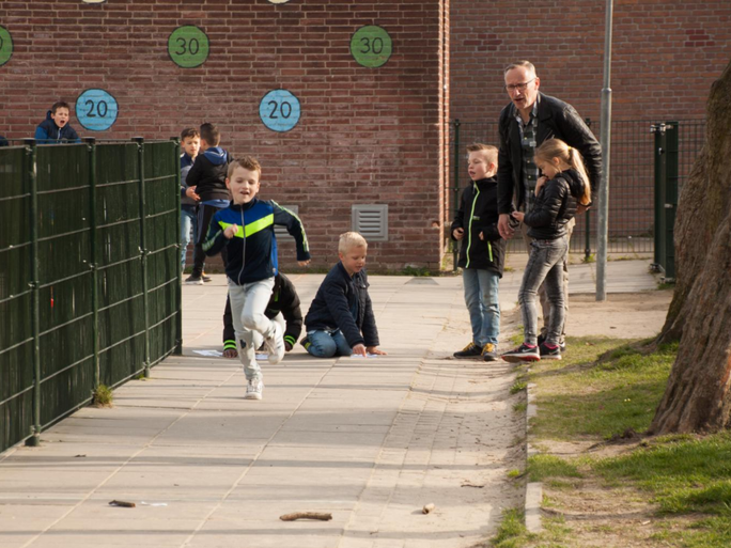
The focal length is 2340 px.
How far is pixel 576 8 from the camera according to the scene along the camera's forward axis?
127 ft

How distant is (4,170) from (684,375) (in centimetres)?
384

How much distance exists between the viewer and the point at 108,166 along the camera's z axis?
15.4 metres

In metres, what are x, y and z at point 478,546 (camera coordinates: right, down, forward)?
(0.47, 1.14, 9.75)

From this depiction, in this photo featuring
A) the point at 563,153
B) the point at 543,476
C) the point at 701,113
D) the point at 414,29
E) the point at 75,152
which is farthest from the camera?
the point at 701,113

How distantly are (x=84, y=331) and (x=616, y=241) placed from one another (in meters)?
23.8

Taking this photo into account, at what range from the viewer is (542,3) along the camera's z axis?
38.8 metres

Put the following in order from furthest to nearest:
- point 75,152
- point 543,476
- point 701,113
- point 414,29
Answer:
1. point 701,113
2. point 414,29
3. point 75,152
4. point 543,476

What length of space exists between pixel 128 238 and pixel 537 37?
23.2m

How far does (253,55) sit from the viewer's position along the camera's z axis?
100ft

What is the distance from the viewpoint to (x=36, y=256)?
499 inches

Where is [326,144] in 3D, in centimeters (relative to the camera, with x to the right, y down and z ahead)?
(-51, -170, 3072)

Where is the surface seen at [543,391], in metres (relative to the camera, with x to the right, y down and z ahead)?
(1.20, 0.79, 15.73)

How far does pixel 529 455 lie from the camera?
12344 mm

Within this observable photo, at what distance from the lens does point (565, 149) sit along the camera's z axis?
17.4 metres

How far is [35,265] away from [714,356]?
12.1 ft

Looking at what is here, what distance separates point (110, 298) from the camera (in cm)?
1550

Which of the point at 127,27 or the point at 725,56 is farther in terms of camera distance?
the point at 725,56

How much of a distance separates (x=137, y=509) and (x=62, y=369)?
10.9 feet

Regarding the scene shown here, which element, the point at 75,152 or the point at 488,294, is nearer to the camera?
the point at 75,152

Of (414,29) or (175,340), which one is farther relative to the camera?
(414,29)

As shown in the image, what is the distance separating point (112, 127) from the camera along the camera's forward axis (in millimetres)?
31123

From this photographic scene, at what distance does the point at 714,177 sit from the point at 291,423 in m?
3.82
